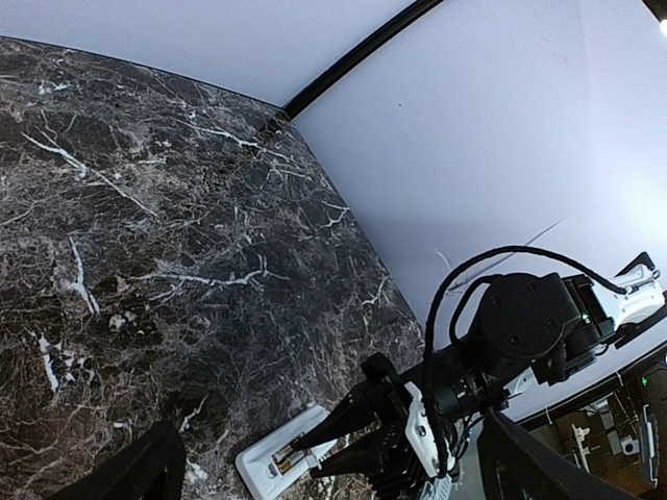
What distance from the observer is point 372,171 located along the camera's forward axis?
33.27 inches

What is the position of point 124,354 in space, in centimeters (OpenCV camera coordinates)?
(-15.5, 8.0, 24.1)

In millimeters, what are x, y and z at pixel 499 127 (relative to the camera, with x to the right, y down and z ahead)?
(392, -278, 704)

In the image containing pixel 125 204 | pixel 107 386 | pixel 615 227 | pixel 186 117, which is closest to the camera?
pixel 107 386

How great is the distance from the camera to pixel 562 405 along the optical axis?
27.01 inches

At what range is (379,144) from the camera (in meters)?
0.830

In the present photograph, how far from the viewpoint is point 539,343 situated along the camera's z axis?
18.3 centimetres

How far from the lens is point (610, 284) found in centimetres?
28.1

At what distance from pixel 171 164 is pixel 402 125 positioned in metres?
0.578

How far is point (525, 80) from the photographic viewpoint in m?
0.657

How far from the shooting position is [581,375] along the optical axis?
671 mm

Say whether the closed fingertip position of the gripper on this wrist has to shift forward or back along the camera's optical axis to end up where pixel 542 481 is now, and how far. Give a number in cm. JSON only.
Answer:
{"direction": "back", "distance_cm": 3.5}

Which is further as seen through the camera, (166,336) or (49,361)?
(166,336)

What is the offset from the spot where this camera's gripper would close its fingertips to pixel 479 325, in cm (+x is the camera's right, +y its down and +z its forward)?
(9.2, -0.9, 10.9)

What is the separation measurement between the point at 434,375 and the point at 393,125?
0.690 metres

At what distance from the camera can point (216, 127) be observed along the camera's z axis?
1.743 feet

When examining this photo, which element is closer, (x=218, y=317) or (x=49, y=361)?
(x=49, y=361)

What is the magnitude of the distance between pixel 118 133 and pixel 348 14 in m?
0.567

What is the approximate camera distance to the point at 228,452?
0.862ft

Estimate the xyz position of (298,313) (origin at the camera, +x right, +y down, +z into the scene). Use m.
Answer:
(-0.033, 0.078, 0.449)

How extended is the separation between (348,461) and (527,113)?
2.526 feet

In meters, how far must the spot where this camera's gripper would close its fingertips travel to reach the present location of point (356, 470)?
0.180

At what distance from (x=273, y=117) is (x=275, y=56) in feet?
0.448

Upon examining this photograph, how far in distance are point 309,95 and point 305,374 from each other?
0.720m

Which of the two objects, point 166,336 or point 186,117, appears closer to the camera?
point 166,336

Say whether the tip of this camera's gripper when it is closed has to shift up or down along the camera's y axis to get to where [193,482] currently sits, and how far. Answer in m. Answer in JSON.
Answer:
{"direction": "down", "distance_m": 0.122}

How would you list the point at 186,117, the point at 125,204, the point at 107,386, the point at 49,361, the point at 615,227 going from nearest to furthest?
the point at 49,361 → the point at 107,386 → the point at 125,204 → the point at 186,117 → the point at 615,227
